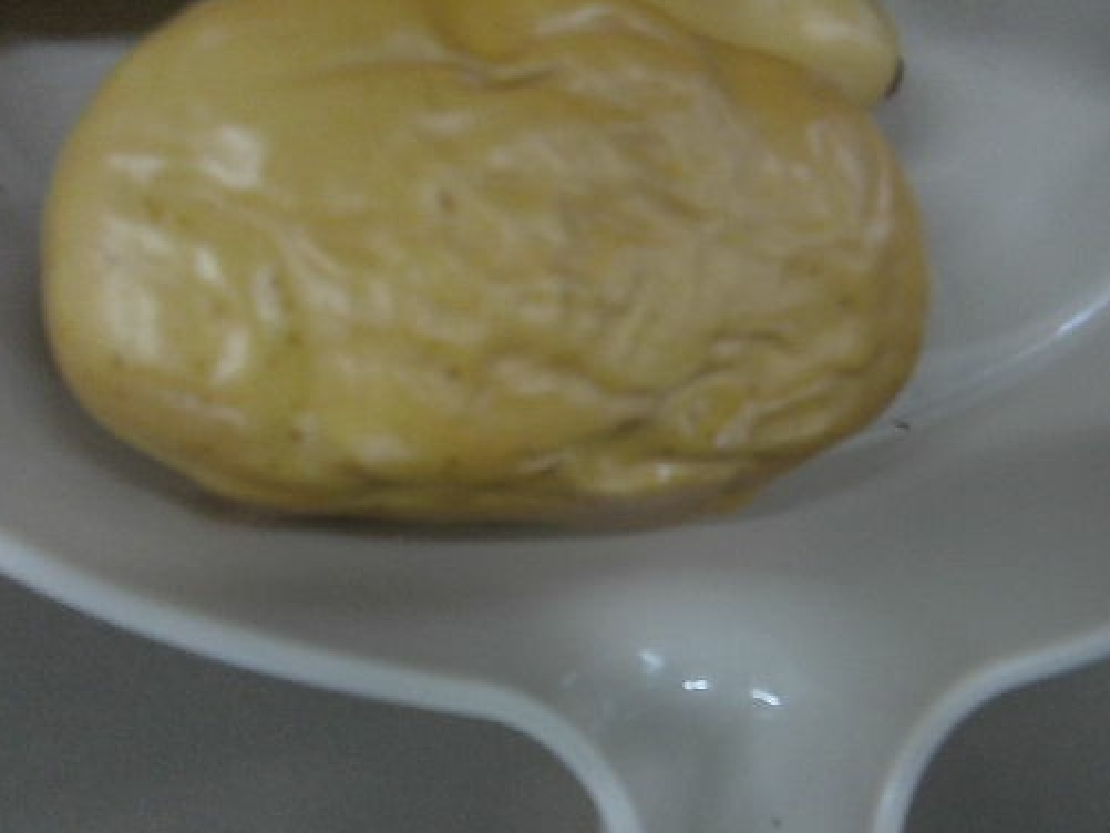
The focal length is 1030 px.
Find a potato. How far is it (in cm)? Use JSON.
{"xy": [495, 280], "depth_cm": 9.9}
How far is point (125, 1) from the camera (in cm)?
13.9
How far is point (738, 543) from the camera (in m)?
0.129
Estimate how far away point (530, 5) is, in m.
0.109
